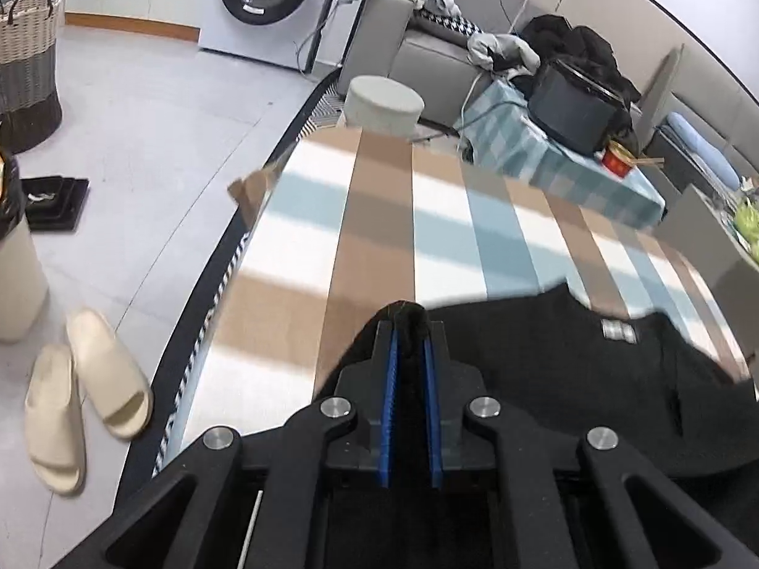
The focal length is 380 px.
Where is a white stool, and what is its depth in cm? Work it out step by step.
Position in the image: (384, 102)
Edges: (345, 96), (421, 114)
Span in the image = √((421 − 345)² + (114 − 96)²) = 78 px
True span ≈ 29.8 cm
Depth = focal length × true span ÷ span in the image = 380 × 29.8 ÷ 78 = 145.2 cm
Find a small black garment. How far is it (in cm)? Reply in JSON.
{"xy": [637, 390], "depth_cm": 28.3}
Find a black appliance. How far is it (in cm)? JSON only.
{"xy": [575, 105], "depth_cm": 102.9}
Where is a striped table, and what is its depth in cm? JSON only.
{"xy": [396, 210], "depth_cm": 38.7}
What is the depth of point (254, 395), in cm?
20.3
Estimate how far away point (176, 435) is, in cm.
16.5
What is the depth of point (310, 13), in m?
1.675
